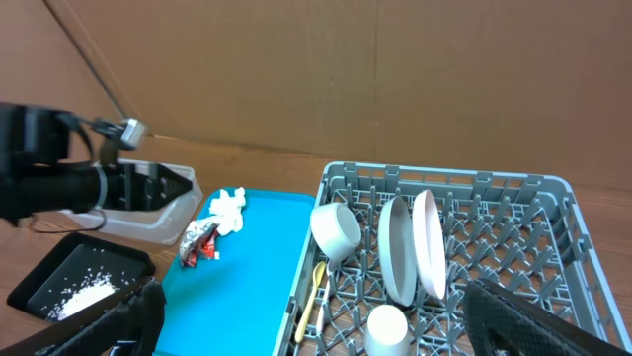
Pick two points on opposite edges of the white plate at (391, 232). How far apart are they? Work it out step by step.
True size ≈ 16.6 cm
Edge pixels: (391, 199), (401, 303)
Size in pixels = √((401 - 391)² + (303 - 199)²) = 104 px
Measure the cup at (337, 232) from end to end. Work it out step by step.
True size ≈ 10.2 cm
Edge pixels: (322, 205), (349, 253)
Size in pixels = √((349 - 322)² + (253 - 205)²) = 55 px
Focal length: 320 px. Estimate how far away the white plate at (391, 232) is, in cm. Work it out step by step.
Distance = focal length × true size / size in pixels = 320 × 16.6 / 104 = 51.1 cm
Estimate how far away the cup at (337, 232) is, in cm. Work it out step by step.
Distance = focal length × true size / size in pixels = 320 × 10.2 / 55 = 59.3 cm
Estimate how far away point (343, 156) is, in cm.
89.8
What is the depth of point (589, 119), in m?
0.61
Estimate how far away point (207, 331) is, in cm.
61.7
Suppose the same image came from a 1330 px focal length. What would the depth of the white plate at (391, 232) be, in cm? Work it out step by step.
Distance = focal length × true size / size in pixels = 1330 × 16.6 / 104 = 212.3 cm
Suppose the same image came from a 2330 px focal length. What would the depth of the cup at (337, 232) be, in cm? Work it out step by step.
Distance = focal length × true size / size in pixels = 2330 × 10.2 / 55 = 432.1 cm
